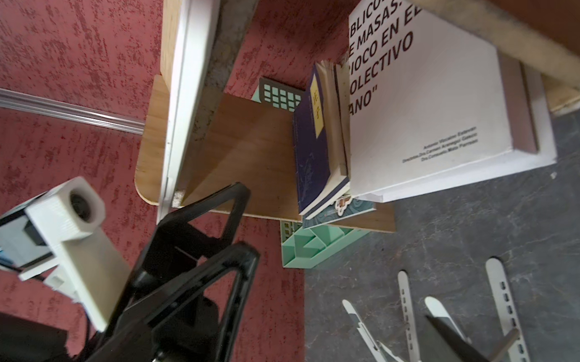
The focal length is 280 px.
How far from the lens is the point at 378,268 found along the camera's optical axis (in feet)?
2.008

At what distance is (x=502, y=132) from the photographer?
0.172m

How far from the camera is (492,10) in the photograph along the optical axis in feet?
0.406

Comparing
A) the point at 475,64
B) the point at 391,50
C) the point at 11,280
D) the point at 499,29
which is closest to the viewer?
the point at 499,29

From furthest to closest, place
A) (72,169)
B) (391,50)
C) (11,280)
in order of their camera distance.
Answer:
1. (72,169)
2. (11,280)
3. (391,50)

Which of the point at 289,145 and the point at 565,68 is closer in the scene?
the point at 565,68

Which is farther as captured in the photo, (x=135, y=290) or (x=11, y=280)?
(x=11, y=280)

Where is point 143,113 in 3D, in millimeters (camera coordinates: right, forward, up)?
(-436, 822, 189)

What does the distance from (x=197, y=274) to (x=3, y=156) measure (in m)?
0.885

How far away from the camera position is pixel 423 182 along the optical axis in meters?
0.255

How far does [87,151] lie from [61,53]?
0.912 ft

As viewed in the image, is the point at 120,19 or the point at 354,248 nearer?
the point at 120,19

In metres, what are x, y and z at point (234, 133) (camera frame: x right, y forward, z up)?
(-0.098, 0.493, 0.078)

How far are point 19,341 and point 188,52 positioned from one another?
0.220 metres

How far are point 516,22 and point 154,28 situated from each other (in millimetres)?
596

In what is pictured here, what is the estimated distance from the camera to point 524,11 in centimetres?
13.3

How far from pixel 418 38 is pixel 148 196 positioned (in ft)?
1.260

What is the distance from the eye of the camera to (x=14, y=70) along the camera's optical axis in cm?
65.2

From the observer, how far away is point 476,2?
121mm

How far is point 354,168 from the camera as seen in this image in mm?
305

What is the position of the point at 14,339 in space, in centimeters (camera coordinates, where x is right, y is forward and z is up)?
(-18.8, 18.7, -10.1)

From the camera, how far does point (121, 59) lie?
24.38 inches

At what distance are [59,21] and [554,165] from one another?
2.760ft
